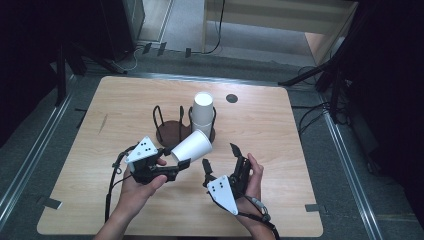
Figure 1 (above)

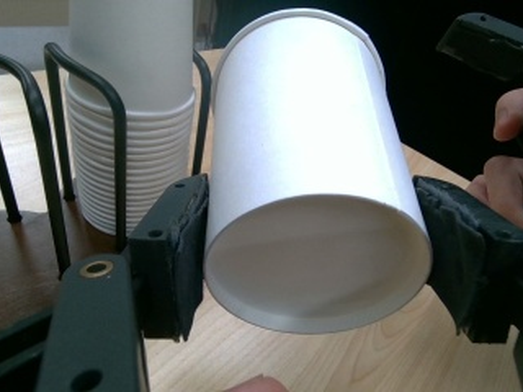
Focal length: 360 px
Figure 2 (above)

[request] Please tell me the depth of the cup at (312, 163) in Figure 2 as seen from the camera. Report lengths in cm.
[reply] 7.8 centimetres
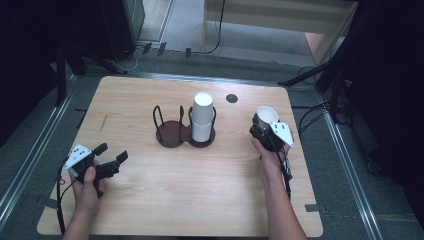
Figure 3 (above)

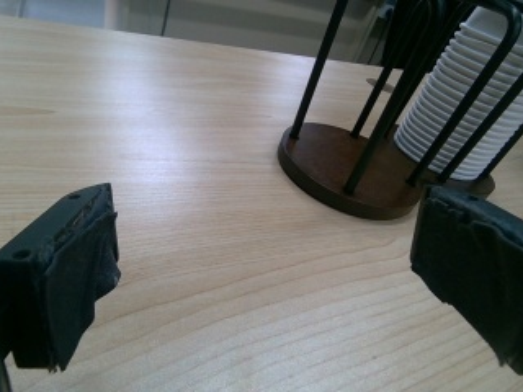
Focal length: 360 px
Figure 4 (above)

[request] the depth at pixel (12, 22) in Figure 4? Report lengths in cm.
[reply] 32.0 centimetres
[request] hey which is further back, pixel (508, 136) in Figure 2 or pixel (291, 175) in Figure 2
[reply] pixel (508, 136) in Figure 2
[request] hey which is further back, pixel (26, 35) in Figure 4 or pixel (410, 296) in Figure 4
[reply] pixel (26, 35) in Figure 4
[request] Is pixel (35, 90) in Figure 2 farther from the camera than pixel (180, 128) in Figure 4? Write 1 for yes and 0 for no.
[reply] 0
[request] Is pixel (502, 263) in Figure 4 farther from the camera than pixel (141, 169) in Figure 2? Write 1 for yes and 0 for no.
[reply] 0
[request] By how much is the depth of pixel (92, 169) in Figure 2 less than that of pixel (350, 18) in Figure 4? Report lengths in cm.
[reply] 155.4 centimetres
